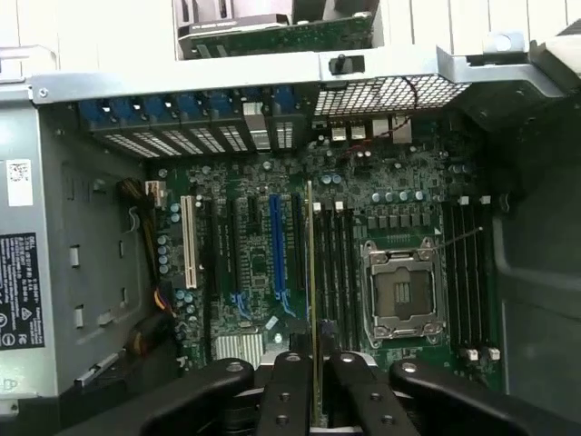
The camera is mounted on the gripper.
How far does the spot at <449, 145> lie from the point of view of this shot, in inches?

~13.6in

Calculate the distance from the spot at <185, 28> to the spot at <483, 367>. In inches, please.

~16.1in

So how much further back is the spot at <386, 354> than the spot at <197, 387>, then, in inches?

~10.0in

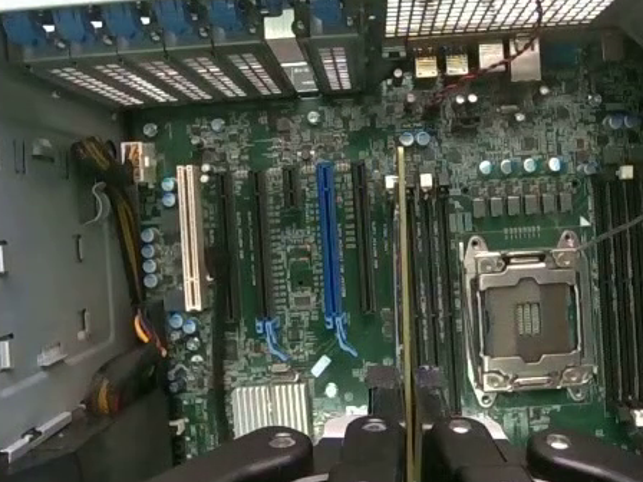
How far does the spot at <402, 33> lie from the point of view of this shot, in inches?

~11.6in

Calculate the distance from the spot at <89, 207> to the spot at <402, 33>. In inches, please.

~7.5in

So how much further back is the spot at <188, 382> than the spot at <241, 59>, then, in inches?

~3.9in

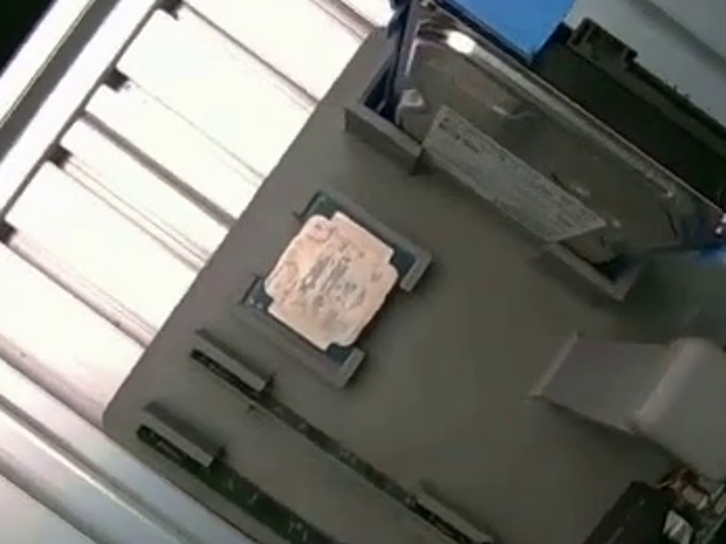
How far does the spot at <672, 244> lie from the point of view of this shot, in inches?

~8.9in

Calculate the distance from the spot at <451, 455> to the spot at <716, 372>. In inches, please.

~5.9in

